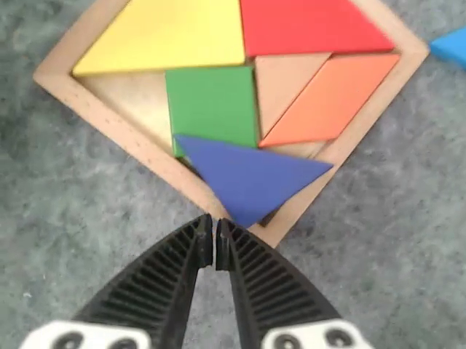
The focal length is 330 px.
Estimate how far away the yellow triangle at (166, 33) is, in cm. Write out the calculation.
True size ~ 5.7 cm
Endpoints: (98, 38), (242, 28)
Apparent size = sqrt((242 - 98)**2 + (38 - 28)**2) = 144 px
Depth = focal length * true size / apparent size = 330 * 5.7 / 144 = 13.1 cm
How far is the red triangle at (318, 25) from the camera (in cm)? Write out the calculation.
True size ~ 5.7 cm
Endpoints: (243, 28), (371, 23)
Apparent size = sqrt((371 - 243)**2 + (28 - 23)**2) = 128 px
Depth = focal length * true size / apparent size = 330 * 5.7 / 128 = 14.7 cm
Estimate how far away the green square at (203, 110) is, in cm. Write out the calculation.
True size ~ 3.7 cm
Endpoints: (169, 114), (256, 104)
Apparent size = sqrt((256 - 169)**2 + (114 - 104)**2) = 88 px
Depth = focal length * true size / apparent size = 330 * 3.7 / 88 = 13.9 cm
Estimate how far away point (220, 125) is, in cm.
14.0
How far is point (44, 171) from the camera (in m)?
0.140
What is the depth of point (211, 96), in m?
0.139
